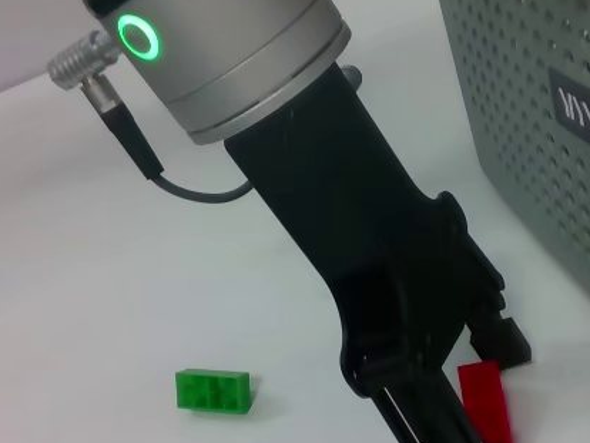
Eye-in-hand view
What's the z-distance of the small green block located at [201, 391] from the camera? Roughly is fine. Use a full sentence. -> Measured from the camera, the small green block located at [201, 391] is 371mm away.
Could you tell me the width of the small green block located at [201, 391]? Roughly is fine. Use a full sentence. -> Width-wise, the small green block located at [201, 391] comes in at 17mm.
